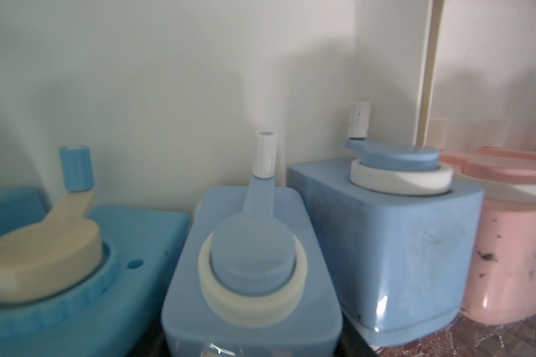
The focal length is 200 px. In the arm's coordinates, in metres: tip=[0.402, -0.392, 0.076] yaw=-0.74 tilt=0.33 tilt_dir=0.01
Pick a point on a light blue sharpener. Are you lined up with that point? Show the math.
Light blue sharpener: at (90, 321)
Spot straight below the gripper: (232, 236)
Offset right in the picture ≈ -0.049 m
Offset up in the picture ≈ 0.026 m, ignoring height (the point only appears below the landing spot because of the viewpoint)
Picture right, in the arm's axes = (cos(yaw), sin(yaw)) = (cos(-0.74), sin(-0.74)) = (0.738, -0.674)
Picture up, in the arm's axes = (-sin(yaw), cos(yaw)) = (0.674, 0.738)
Move = offset right × picture right + offset up × picture up = -0.049 × (0.738, -0.674) + 0.026 × (0.674, 0.738) = (-0.019, 0.052) m
New position = tip + move = (0.402, -0.392) + (-0.019, 0.052) = (0.383, -0.340) m
Length of the move = √((-0.019)² + 0.052²) = 0.055 m
Lined up (within 0.02 m)? 0.055 ≥ 0.02, so no
